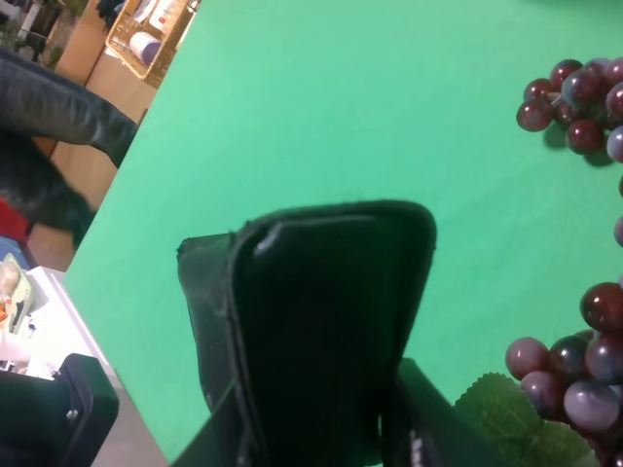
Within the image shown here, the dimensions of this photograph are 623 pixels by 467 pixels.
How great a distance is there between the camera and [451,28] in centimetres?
41.3

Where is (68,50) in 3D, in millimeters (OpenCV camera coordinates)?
(-1191, -921, 2924)

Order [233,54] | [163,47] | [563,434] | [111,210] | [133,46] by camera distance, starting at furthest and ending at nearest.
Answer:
[133,46] > [163,47] > [111,210] > [233,54] > [563,434]

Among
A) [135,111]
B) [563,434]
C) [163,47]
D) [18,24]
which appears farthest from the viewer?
[18,24]

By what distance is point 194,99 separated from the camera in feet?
2.142

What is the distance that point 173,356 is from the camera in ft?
1.646

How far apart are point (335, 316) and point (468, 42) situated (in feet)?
1.175

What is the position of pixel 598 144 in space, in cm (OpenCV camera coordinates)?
(14.4, -4.6, 29.7)

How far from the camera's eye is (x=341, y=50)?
0.494m

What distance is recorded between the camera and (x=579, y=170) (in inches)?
12.13

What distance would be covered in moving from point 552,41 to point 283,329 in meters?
0.332

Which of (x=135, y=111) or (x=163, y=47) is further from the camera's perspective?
(x=135, y=111)

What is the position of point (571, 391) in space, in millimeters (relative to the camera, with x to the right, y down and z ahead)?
(96, 57, 218)

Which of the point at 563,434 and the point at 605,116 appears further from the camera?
the point at 605,116

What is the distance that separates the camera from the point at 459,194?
35.5 cm

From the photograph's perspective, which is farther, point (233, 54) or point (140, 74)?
point (140, 74)

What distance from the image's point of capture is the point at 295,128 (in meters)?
0.499

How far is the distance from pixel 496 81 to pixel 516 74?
1.2 cm

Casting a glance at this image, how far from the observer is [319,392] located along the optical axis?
87 mm

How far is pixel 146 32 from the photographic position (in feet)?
4.051

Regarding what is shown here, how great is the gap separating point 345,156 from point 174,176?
9.60 inches

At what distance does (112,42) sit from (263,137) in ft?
2.938

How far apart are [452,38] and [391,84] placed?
0.052 m
